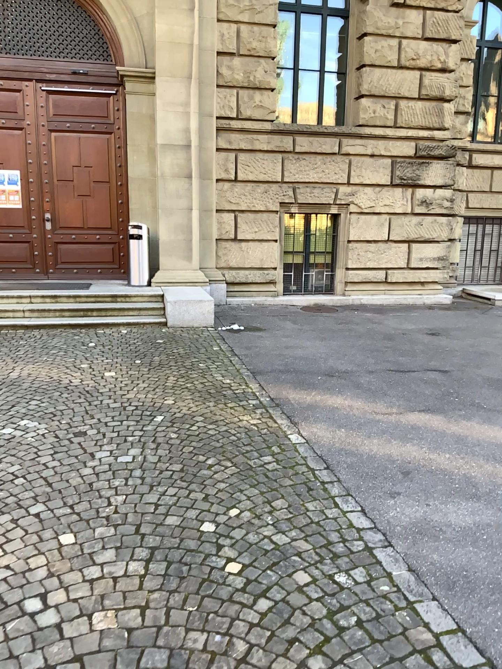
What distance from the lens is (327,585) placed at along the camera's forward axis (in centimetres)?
251

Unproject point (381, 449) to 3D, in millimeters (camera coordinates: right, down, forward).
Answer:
(934, 867, 3938)

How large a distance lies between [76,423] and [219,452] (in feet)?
3.95

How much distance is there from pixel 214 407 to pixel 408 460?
1.65m

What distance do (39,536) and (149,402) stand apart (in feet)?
6.40

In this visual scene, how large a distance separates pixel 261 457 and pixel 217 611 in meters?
1.51

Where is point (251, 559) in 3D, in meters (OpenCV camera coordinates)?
(0.01, 1.12, 2.69)

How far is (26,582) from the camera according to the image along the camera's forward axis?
250 centimetres

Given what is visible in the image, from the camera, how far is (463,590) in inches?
98.1

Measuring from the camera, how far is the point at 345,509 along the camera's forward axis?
3.15 meters

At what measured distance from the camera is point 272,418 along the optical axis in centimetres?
447

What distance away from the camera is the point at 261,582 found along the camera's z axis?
2520 mm

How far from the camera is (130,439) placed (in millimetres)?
4031

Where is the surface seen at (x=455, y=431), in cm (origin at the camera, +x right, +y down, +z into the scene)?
(158, 80, 427)

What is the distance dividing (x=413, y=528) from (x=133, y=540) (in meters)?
1.47

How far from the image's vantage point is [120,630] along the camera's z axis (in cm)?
223

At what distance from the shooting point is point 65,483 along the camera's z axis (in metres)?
3.38
